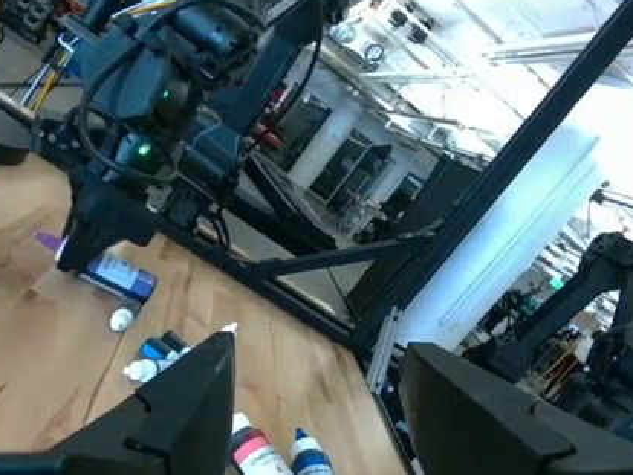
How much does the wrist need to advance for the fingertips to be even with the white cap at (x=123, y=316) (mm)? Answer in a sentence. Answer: Measured along the approach axis, the fingertips are short of the white cap at (x=123, y=316) by 274 mm.
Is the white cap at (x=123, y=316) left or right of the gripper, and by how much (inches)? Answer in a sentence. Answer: Lining my fingers up with the white cap at (x=123, y=316) takes a sideways move of 5.4 in to the left.
